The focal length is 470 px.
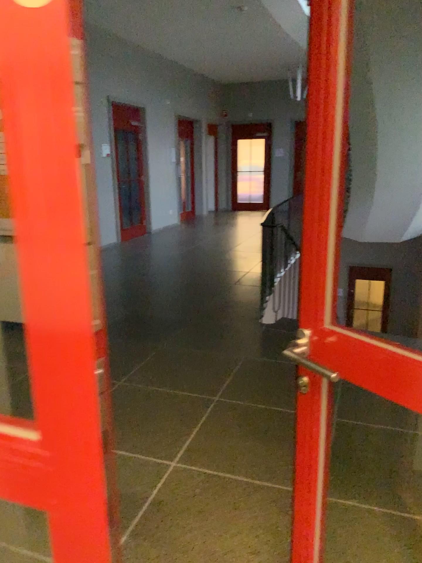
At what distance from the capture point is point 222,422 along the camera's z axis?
8.69 ft

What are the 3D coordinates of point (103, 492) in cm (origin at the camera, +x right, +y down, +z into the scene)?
(-14, 28, 60)

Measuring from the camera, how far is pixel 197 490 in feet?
6.89

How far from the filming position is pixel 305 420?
1105mm

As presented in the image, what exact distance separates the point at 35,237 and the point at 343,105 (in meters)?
0.71

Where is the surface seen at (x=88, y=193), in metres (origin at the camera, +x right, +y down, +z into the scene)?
(-0.15, -0.10, 0.56)

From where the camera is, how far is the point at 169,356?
355 cm

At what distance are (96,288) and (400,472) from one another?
2.17 metres

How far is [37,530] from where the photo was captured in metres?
1.82

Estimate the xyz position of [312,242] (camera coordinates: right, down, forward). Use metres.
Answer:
(0.22, -0.07, 1.00)

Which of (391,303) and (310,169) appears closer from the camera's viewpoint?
(310,169)

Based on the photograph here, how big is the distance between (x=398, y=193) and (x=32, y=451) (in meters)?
1.64

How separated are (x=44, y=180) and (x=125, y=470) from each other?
200 centimetres

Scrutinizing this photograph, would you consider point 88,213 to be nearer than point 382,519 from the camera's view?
Yes

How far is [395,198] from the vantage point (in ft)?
5.99

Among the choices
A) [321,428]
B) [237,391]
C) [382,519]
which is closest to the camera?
[321,428]

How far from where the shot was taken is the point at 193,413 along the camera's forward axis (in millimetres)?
2746

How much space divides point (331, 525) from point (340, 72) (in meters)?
1.73

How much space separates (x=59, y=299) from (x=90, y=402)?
0.43 feet

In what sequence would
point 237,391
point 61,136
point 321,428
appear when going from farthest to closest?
point 237,391
point 321,428
point 61,136

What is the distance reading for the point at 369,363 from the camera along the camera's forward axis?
0.90 m

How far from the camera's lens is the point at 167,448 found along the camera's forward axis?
7.84ft

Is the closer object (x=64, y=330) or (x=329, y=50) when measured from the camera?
(x=64, y=330)
